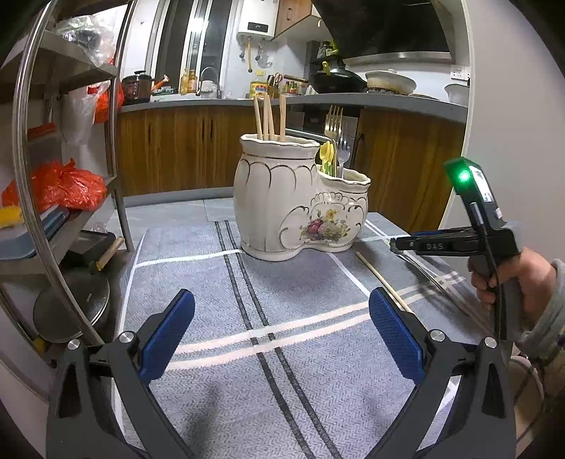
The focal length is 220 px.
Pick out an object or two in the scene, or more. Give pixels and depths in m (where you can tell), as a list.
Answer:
- metal shelf rack [80,221]
- loose wooden chopstick [383,281]: 0.230 m
- flower-shaped bowl [344,215]: 0.243 m
- cream two-pot ceramic holder [300,198]: 0.210 m
- grey striped cloth [247,318]: 0.174 m

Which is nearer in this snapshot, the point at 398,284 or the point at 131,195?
the point at 398,284

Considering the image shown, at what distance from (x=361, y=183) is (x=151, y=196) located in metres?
1.64

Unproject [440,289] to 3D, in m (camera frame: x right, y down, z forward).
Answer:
(0.209, 0.075, 0.219)

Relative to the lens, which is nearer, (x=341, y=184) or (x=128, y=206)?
(x=341, y=184)

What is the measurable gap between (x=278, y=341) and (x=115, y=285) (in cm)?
74.1

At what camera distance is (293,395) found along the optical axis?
11.6cm

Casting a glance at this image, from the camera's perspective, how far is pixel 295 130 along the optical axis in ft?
3.36

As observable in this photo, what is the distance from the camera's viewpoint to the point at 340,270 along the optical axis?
0.24 metres

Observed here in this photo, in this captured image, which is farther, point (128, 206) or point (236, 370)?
point (128, 206)

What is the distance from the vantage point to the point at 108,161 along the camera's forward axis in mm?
1174

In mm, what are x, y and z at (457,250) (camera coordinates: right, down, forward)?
(176, 19, 161)

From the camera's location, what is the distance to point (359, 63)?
113.6 cm

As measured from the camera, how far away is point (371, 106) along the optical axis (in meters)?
0.55

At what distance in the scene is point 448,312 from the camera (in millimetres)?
184

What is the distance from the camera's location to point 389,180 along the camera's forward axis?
0.57m

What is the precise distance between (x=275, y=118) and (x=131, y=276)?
1.34 meters

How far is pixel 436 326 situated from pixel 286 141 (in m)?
0.27
